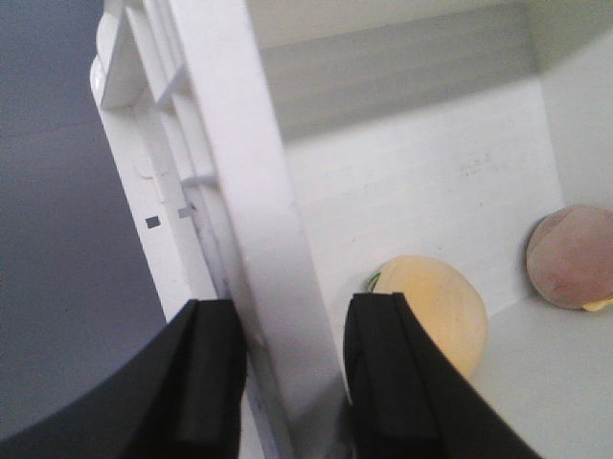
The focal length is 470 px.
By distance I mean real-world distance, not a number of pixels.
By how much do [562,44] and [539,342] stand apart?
0.816ft

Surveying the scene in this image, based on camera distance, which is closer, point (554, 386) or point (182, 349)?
point (182, 349)

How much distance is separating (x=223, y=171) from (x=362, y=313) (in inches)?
1.57

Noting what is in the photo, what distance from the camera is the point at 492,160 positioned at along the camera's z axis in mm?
409

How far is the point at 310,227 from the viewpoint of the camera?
0.338 m

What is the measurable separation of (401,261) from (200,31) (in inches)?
11.19

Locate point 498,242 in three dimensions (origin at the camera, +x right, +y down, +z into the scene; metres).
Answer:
(0.174, 0.029, 0.407)

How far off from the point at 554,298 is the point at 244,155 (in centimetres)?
36.8

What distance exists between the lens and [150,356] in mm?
84

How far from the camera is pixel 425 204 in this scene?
0.380 meters

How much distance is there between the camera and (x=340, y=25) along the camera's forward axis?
340 millimetres

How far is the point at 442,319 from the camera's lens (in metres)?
0.298

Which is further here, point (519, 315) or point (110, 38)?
point (519, 315)

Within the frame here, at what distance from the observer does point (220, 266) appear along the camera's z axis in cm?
11.2

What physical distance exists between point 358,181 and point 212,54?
272mm

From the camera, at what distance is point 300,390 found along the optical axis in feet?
0.323

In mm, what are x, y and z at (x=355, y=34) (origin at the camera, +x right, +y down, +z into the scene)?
(46, -132, 360)

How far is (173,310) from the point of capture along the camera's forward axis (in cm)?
36.5

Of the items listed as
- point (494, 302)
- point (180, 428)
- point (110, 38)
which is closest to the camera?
point (180, 428)

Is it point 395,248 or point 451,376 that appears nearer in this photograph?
point 451,376

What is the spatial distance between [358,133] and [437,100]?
0.080 metres

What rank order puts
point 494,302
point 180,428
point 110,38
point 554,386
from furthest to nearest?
point 494,302 → point 554,386 → point 110,38 → point 180,428

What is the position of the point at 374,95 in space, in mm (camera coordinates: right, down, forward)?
(61, -88, 366)
